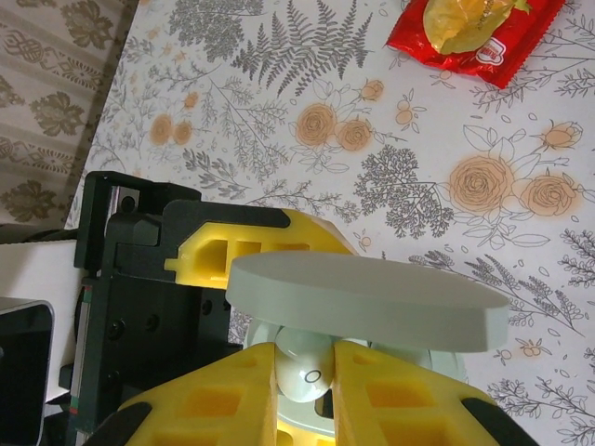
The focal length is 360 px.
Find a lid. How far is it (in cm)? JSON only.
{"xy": [372, 298], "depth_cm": 6.1}
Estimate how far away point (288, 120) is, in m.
0.343
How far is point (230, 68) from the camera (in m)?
0.393
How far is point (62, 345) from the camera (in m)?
0.121
